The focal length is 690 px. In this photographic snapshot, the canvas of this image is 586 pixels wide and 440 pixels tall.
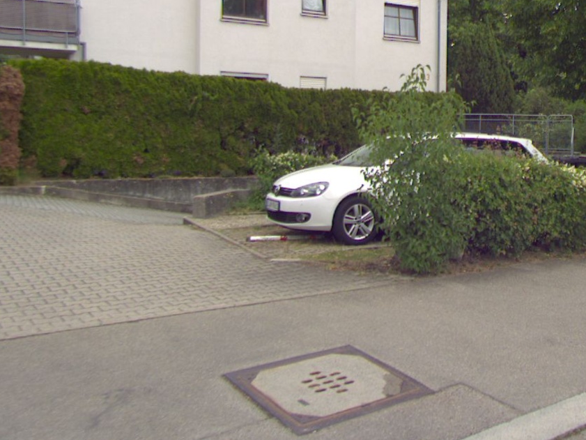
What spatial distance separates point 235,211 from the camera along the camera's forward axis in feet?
40.1

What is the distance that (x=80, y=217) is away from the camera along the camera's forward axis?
11234mm

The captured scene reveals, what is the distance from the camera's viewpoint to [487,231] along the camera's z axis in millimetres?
7270

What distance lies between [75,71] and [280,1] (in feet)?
20.6

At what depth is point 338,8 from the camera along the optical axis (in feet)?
64.8

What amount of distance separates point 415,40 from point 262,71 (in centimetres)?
526

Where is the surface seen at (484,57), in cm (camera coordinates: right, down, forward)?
(728, -596, 2539)

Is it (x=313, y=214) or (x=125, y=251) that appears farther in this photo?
(x=313, y=214)

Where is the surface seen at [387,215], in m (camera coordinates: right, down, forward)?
(0.92, -0.03, 6.73)

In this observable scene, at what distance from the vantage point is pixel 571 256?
7.78m

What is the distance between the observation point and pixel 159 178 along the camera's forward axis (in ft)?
52.2

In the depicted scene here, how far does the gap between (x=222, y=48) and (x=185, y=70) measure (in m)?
1.10

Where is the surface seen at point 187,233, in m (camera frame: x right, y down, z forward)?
(-1.37, 0.16, 9.82)

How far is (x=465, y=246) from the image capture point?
283 inches

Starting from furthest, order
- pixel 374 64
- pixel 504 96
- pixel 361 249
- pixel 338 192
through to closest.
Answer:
1. pixel 504 96
2. pixel 374 64
3. pixel 338 192
4. pixel 361 249

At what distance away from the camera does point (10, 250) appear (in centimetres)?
814

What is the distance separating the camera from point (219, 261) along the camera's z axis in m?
7.74

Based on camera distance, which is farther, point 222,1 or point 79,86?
point 222,1

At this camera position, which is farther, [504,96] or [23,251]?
[504,96]

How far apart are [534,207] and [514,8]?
525cm

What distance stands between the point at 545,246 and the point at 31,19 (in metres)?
13.5

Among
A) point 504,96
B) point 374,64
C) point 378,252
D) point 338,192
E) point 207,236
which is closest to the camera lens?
point 378,252

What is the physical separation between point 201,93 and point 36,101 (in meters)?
3.28
